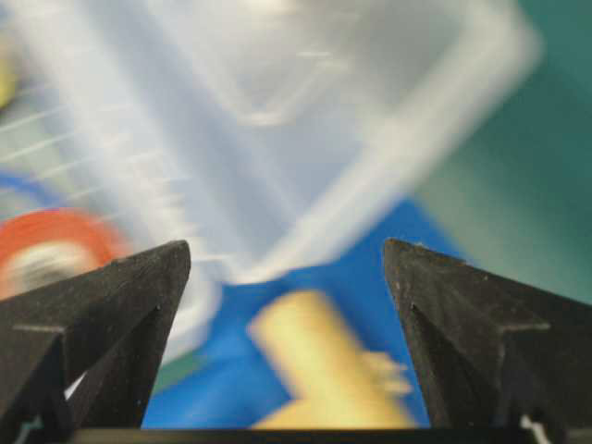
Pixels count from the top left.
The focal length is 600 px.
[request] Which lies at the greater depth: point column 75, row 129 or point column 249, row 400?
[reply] point column 75, row 129
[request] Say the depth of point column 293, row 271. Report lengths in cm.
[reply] 38.1 cm
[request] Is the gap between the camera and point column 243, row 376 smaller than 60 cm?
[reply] yes
